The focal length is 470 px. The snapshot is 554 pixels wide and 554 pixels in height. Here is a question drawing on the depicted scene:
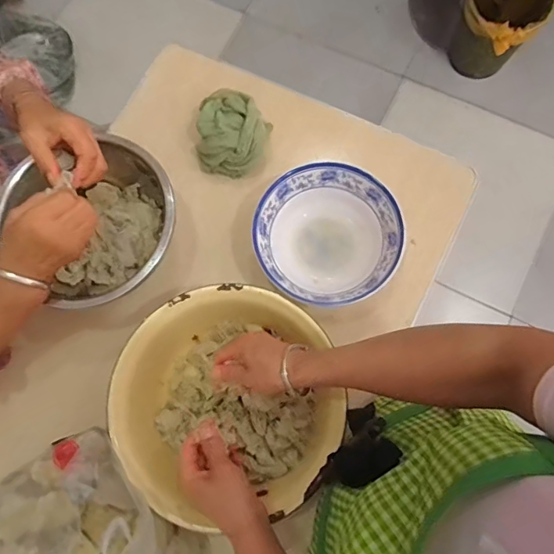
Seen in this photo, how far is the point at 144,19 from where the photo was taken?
174.7 centimetres

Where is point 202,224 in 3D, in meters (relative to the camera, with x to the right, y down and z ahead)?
(-0.113, -0.079, 0.716)

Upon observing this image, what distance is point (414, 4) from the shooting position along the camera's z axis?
1.644 m

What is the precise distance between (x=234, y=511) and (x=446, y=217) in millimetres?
518

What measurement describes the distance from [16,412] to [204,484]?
355mm

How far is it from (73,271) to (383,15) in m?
1.550

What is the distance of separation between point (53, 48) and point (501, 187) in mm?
1552

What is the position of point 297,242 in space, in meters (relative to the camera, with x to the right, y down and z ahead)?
(0.030, -0.049, 0.677)

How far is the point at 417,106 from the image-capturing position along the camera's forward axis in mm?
1554

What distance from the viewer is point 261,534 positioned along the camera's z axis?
44.4 cm

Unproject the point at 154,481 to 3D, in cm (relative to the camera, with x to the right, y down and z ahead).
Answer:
(-14.3, 23.9, 55.4)

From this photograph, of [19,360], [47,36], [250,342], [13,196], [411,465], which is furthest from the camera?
[47,36]

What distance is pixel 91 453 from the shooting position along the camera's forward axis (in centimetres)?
52.7

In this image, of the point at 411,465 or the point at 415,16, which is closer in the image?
the point at 411,465

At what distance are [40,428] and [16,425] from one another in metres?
0.032

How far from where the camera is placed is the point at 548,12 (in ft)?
4.259

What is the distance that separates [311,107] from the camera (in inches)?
29.03

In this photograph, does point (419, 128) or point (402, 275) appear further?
point (419, 128)

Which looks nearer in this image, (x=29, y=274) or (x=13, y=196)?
(x=29, y=274)

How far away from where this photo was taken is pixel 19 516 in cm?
52.7

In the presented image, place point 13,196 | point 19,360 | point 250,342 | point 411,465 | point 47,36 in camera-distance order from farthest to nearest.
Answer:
point 47,36 > point 19,360 > point 13,196 > point 250,342 > point 411,465

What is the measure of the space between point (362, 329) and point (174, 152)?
0.400m

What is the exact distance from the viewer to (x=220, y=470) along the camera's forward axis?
475 mm
